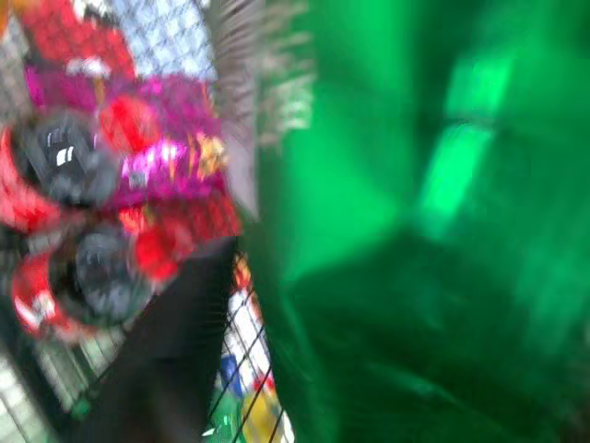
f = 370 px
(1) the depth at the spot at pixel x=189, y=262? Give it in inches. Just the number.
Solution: 3.3
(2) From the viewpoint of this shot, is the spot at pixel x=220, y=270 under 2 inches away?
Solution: nope
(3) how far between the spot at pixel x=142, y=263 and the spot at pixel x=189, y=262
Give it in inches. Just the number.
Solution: 4.8
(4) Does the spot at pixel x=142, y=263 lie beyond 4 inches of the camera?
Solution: yep
